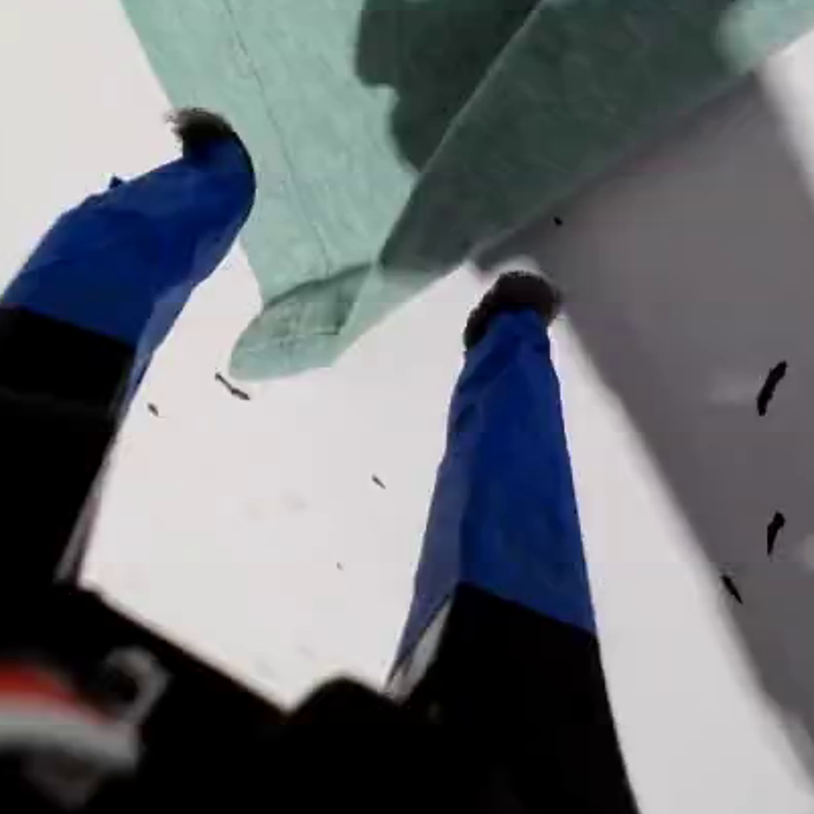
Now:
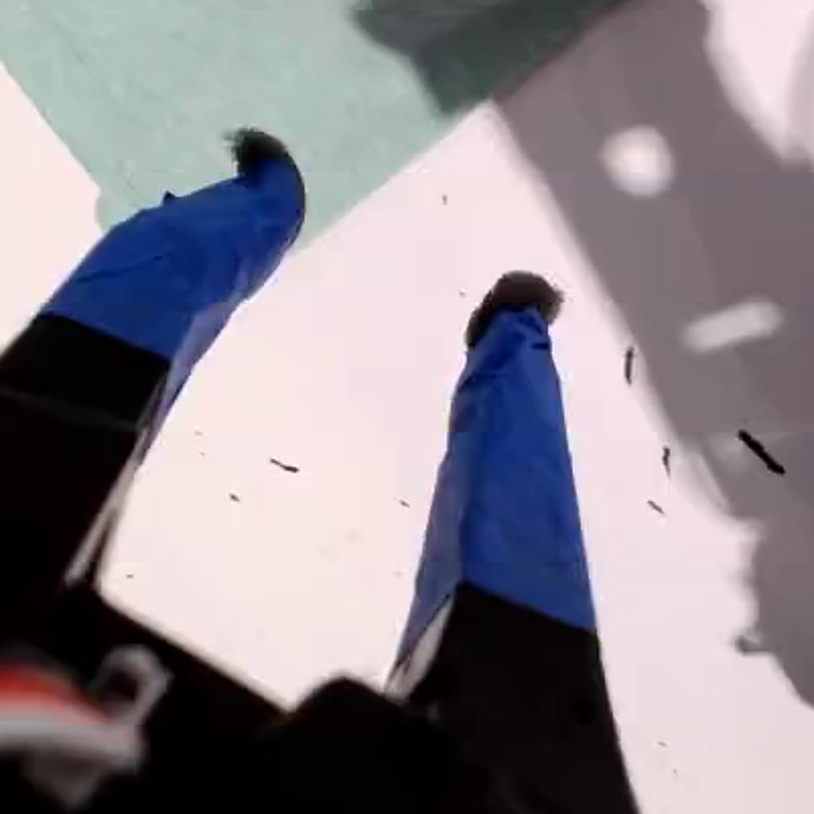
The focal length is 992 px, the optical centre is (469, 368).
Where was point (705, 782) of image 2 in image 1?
out of view
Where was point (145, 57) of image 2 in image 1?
out of view
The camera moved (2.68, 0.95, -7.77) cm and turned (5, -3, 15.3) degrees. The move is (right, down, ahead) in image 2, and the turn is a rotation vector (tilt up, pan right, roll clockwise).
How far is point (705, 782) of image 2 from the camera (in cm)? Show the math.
Same point in image 1: out of view, so can't triangulate
Depth by eye ≈ 31.5 cm
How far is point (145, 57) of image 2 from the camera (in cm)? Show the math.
Same point in image 1: out of view, so can't triangulate
Depth by eye ≈ 24.1 cm
